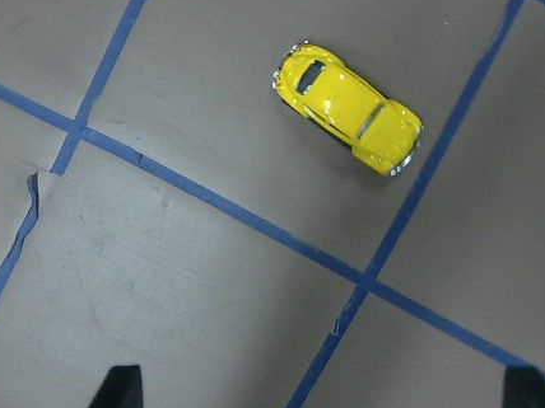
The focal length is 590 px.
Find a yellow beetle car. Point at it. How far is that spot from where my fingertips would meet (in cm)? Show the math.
Where the fingertips would meet: at (317, 379), depth ≈ 16.0 cm
Yellow beetle car: at (380, 131), depth ≈ 40.2 cm
Ahead = object depth − fingertip depth = 40.2 − 16.0 = 24.2 cm
Right of the fingertips ≈ 6.0 cm
Down from the fingertips ≈ -8.2 cm
Straight-line distance = √(ahead² + right² + down²) = √(24.2² + 6.0² + (-8.2)²) = 26.2 cm
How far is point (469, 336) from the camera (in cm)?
44.1
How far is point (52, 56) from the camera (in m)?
0.43
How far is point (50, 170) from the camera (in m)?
0.44
